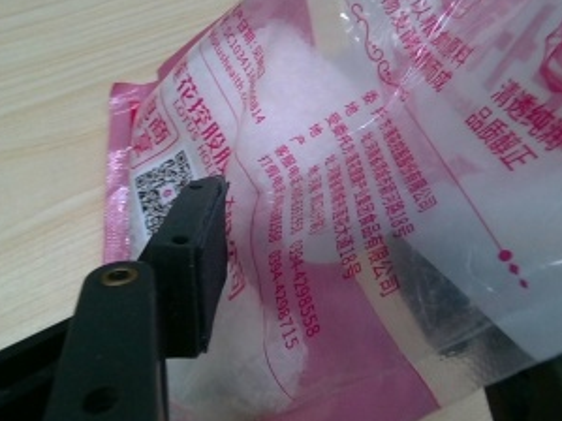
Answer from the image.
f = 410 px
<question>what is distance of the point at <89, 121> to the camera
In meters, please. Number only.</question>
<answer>0.181</answer>
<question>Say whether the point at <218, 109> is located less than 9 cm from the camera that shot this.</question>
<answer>No</answer>
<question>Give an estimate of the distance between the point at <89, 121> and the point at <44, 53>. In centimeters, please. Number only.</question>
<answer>5.8</answer>
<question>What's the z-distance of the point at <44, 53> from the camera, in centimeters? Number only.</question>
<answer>20.5</answer>
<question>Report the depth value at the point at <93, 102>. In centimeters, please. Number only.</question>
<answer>18.8</answer>
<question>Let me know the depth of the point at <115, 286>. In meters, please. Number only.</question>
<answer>0.069</answer>
